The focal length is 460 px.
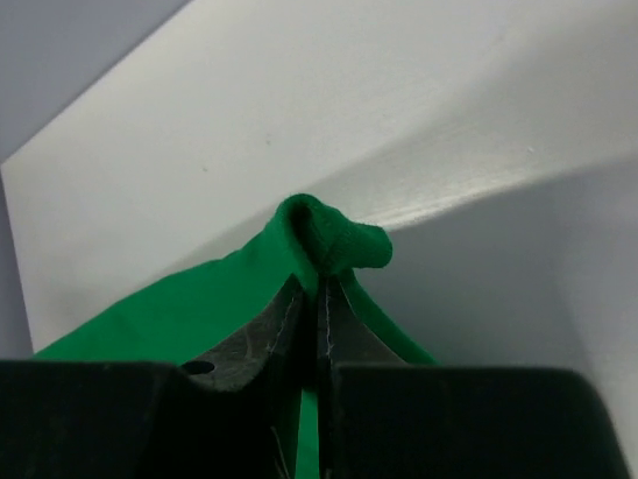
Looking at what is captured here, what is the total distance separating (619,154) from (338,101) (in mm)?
172

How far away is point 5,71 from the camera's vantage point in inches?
16.34

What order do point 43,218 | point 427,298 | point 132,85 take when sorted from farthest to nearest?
point 43,218
point 132,85
point 427,298

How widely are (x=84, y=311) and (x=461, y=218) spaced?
50.7 centimetres

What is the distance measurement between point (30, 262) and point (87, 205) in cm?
20.9

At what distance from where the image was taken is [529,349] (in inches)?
9.79

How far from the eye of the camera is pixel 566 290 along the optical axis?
0.767ft

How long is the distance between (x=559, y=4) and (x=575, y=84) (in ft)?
0.135

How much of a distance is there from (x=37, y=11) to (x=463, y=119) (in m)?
0.323

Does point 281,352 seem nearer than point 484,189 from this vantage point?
Yes

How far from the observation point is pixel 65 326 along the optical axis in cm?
62.5

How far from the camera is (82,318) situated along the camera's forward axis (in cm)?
58.9

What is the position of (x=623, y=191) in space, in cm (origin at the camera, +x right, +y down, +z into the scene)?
(14.6, -2.3, 21.3)

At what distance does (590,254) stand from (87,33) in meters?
0.415

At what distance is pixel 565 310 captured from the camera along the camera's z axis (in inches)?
9.25

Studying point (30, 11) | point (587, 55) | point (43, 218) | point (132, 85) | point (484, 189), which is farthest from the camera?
point (43, 218)

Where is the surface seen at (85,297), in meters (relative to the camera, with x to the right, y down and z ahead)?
(-0.292, 0.073, 0.579)

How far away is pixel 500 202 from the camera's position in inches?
9.84

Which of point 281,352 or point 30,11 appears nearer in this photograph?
point 281,352

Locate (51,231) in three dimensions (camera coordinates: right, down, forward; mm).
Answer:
(-361, -11, 624)

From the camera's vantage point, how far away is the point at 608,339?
0.735 ft

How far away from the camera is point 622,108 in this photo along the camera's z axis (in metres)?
0.209

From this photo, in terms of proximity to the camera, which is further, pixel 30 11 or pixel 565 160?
pixel 30 11
